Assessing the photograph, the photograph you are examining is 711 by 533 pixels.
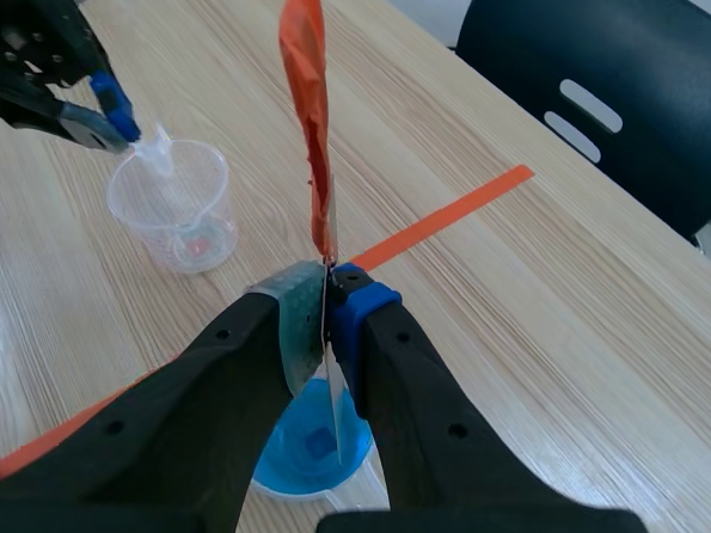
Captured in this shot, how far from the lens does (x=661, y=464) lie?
1.109ft

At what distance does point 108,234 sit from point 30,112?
22.5cm

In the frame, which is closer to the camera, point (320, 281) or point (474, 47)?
point (320, 281)

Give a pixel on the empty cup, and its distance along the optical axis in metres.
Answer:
(175,204), 0.434 metres

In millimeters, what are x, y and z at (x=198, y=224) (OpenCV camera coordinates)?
(-120, -33, 364)

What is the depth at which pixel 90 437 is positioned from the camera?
0.206 ft

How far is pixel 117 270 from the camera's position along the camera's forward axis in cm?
43.1

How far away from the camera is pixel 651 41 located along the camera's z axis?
543 millimetres

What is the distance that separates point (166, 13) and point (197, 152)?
363mm

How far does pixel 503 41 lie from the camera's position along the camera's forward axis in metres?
0.661

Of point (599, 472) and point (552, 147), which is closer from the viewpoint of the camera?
point (599, 472)

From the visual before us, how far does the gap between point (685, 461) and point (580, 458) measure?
80 millimetres

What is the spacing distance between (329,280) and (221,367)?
0.141 ft

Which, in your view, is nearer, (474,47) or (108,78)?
(108,78)

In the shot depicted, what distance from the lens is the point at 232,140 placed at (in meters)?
0.513

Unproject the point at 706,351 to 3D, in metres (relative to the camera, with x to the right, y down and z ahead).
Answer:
(0.298, 0.073, 0.381)

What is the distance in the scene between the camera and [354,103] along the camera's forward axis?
542 mm

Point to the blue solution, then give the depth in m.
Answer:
(307, 451), 0.334 m

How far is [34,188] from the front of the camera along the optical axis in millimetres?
482
